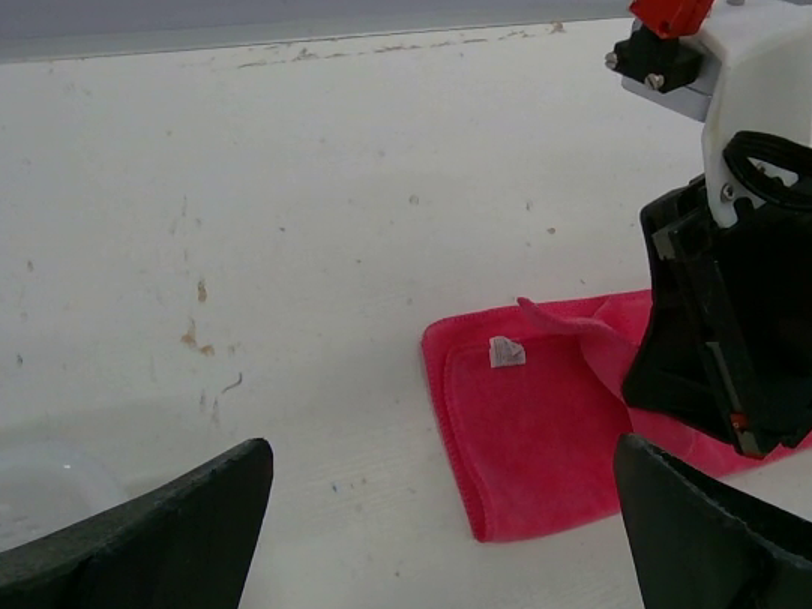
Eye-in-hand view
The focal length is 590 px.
* **lateral correction for the small white tag @ (508, 353):** right
* **L/R offset from the gripper to the pink towel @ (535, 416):** right 4.8 cm
